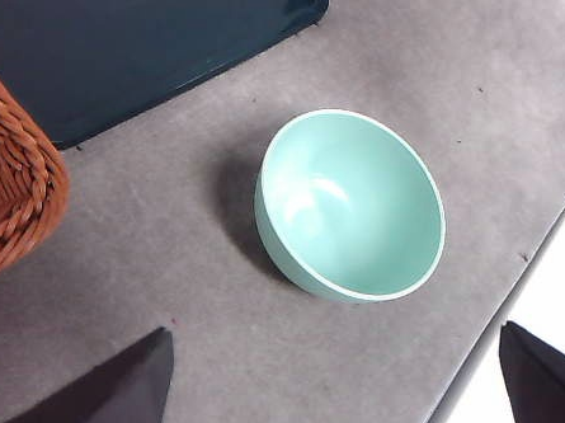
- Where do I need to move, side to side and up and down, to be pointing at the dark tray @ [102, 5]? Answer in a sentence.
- To aim the arm at the dark tray, jog it 150 mm to the left and 59 mm up.
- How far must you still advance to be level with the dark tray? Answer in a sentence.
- Counting only the direction the gripper points, the dark tray is ahead of the jaw tips by 281 mm.
